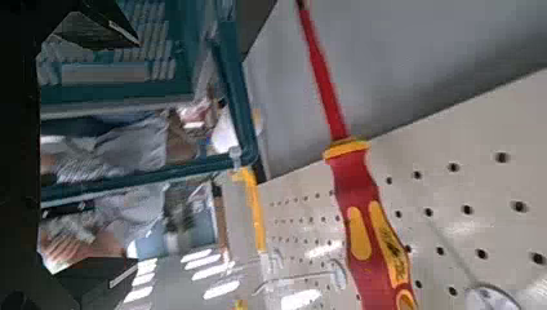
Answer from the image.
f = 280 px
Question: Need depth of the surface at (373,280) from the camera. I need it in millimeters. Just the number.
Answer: 135

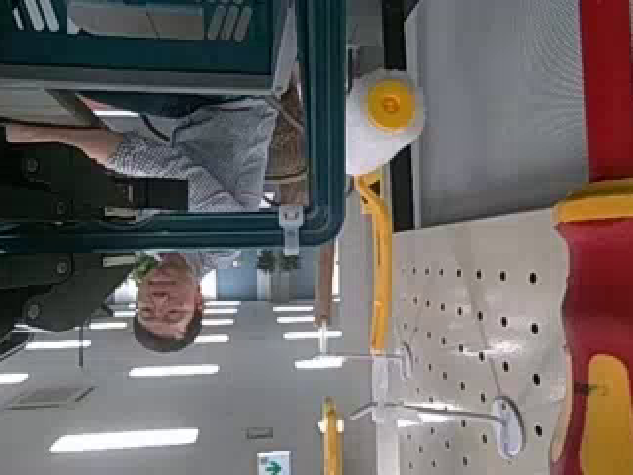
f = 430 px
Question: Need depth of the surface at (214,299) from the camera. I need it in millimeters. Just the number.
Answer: 5572

